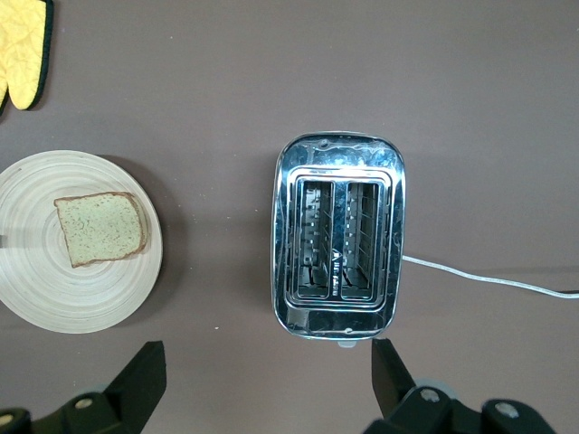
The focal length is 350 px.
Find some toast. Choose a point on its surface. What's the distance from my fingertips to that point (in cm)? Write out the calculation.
Where the fingertips would meet: at (268, 345), depth ≈ 16.4 cm
Toast: at (99, 228), depth ≈ 57.9 cm
Forward = object depth - fingertip depth = 57.9 - 16.4 = 41.5 cm
Right of the fingertips ≈ -30.8 cm
Down from the fingertips ≈ -4.3 cm
Straight-line distance = sqrt(forward^2 + right^2 + down^2) = sqrt(41.5^2 + (-30.8)^2 + (-4.3)^2) = 51.9 cm
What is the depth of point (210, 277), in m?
0.605
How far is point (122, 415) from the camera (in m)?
0.113
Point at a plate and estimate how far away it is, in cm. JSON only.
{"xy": [37, 298], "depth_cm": 59.1}
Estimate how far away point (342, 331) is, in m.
0.420
